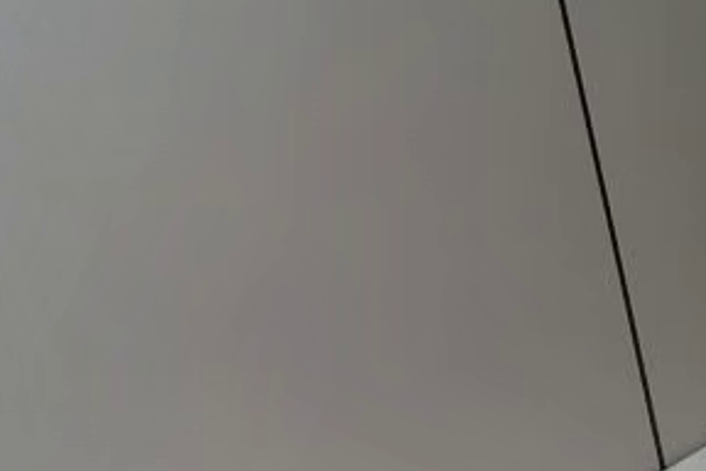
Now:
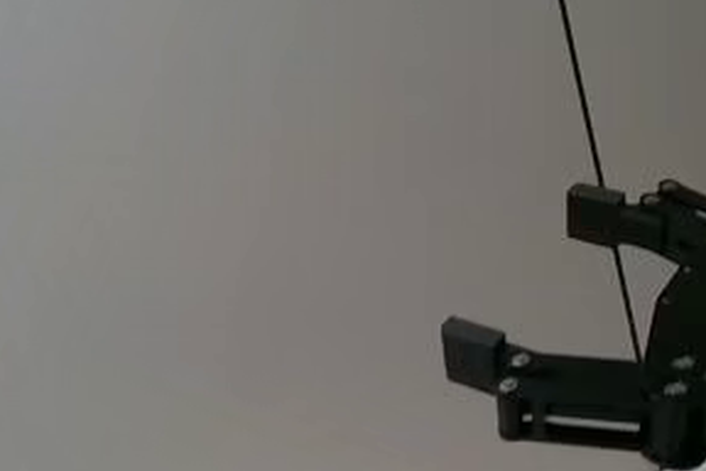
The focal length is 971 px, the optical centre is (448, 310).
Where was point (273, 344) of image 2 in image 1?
[274, 343]
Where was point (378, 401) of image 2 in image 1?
[380, 400]
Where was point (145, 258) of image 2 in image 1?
[147, 257]
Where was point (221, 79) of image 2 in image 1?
[223, 78]
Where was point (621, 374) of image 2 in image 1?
moved
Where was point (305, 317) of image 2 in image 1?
[306, 316]
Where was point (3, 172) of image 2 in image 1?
[5, 171]
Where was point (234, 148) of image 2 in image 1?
[235, 147]
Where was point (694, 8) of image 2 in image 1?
[694, 8]
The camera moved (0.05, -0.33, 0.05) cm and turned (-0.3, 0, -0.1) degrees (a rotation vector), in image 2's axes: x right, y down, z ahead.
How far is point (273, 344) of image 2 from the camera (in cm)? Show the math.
In image 1: (274, 343)
Lens distortion: small
Corrected for the turn = (274, 343) rotated by (0.3, 0, 0.1) degrees = (274, 338)
Shift in y = 338 − 344 = -6 px, too small to triangulate
Depth ≈ 50.0 cm
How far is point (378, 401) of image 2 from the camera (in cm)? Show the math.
In image 1: (380, 400)
Lens distortion: small
Corrected for the turn = (380, 400) rotated by (0.3, 0, 0.1) degrees = (380, 395)
Shift in y = 395 − 401 = -6 px, too small to triangulate
Depth ≈ 53.7 cm
